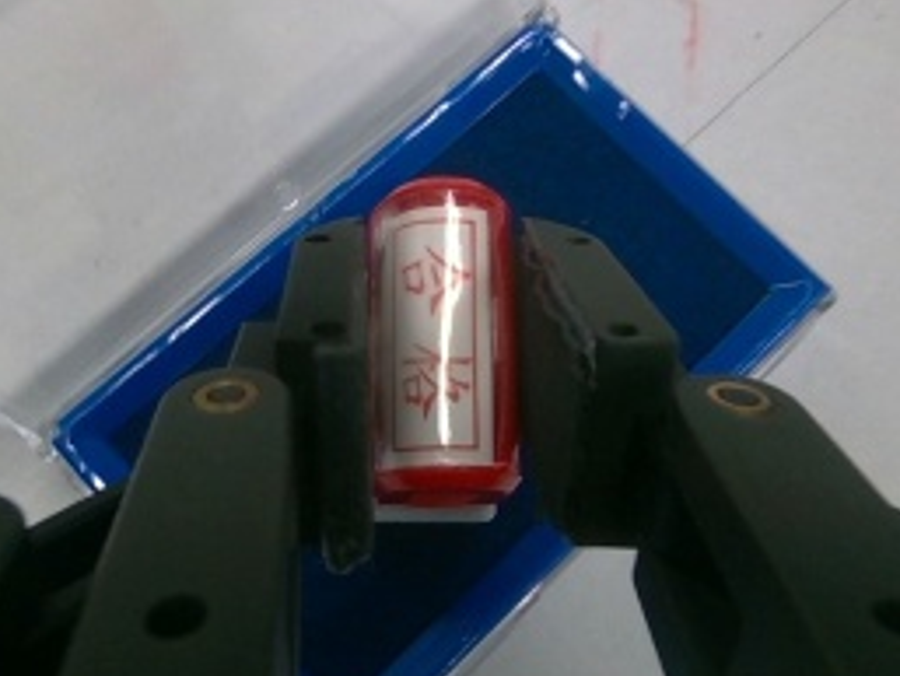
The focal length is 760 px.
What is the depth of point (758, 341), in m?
0.15
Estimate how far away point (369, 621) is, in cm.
13.8
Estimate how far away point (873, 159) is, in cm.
17.3
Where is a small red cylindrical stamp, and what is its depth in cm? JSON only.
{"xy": [442, 222], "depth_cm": 10.8}
